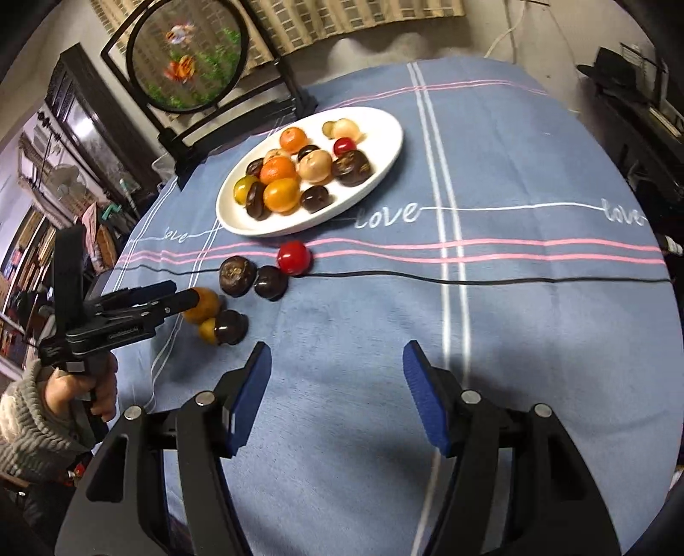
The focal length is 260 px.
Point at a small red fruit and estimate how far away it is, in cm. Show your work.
Pixel: (293, 259)
Endpoints: (276, 258), (311, 258)
Size in the image = 311 - 276 = 35 px
Physical size ≈ 3.2 cm
Depth = focal length * physical size / size in the image = 260 * 3.2 / 35 = 23.8 cm
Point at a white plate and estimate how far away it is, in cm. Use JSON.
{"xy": [381, 143], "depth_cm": 29.0}
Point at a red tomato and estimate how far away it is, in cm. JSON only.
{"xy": [343, 143], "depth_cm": 28.6}
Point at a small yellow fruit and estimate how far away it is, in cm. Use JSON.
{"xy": [207, 307], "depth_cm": 24.2}
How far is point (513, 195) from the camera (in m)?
0.188
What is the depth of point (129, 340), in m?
0.150
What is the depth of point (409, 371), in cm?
10.9
